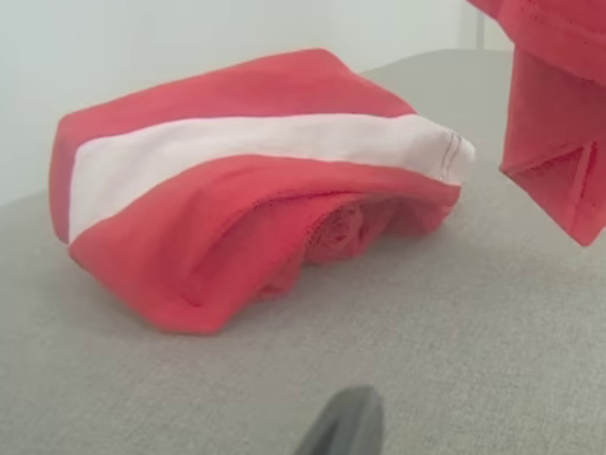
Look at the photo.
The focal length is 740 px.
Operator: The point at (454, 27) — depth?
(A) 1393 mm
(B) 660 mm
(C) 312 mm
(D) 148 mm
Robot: (A)
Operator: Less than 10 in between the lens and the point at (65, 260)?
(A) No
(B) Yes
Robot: (A)
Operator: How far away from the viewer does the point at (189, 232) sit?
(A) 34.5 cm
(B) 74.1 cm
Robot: (A)
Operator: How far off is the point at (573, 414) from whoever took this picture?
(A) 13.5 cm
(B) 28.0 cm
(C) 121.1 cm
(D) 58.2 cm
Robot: (B)
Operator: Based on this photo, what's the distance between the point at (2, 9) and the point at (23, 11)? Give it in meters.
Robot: 0.020 m.
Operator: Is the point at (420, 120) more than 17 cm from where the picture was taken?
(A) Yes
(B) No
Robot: (A)
